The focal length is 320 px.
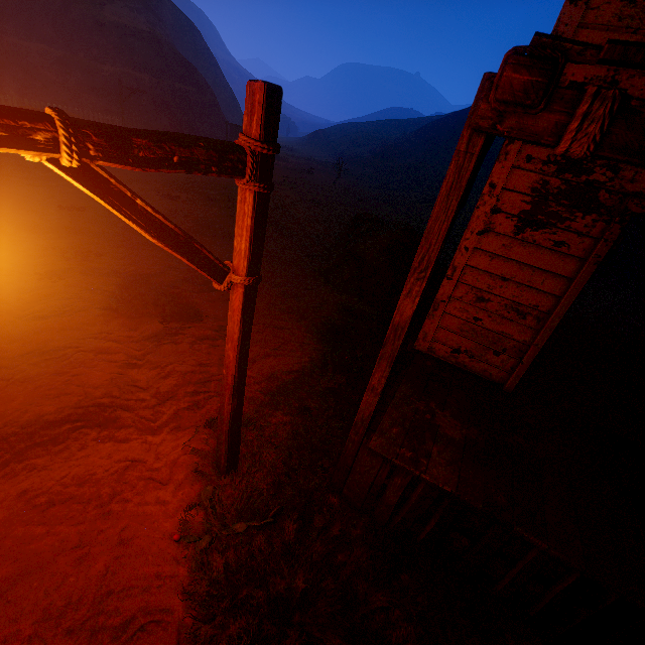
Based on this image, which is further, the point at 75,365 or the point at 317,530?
the point at 75,365

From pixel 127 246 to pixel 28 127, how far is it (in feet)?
24.3

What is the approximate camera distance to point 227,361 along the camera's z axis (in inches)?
105

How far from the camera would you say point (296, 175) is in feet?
78.2

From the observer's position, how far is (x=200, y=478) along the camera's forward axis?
130 inches

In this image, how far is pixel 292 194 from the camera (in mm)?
17328

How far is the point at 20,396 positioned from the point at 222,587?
10.5 ft

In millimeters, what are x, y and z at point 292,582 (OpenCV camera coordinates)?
(-228, 1987, 2469)

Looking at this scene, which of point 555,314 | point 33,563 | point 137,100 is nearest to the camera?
point 33,563

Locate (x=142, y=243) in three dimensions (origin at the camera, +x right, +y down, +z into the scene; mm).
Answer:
(-4452, -1958, 7980)

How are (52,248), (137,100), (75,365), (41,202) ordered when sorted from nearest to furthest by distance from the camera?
1. (75,365)
2. (52,248)
3. (41,202)
4. (137,100)

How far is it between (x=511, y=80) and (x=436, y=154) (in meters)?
41.1

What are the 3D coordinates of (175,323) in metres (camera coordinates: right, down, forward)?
(-2.48, 0.01, 5.46)

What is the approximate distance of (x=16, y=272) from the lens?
570cm

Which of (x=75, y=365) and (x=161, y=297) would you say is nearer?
(x=75, y=365)

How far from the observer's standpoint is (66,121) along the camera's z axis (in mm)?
1273

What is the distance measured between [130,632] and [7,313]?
4746 mm

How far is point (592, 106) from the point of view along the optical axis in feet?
4.52

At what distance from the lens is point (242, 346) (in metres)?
2.55

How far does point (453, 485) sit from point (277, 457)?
1899mm

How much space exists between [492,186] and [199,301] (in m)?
5.11

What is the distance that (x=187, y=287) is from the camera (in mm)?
6543

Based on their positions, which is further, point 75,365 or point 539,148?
point 75,365
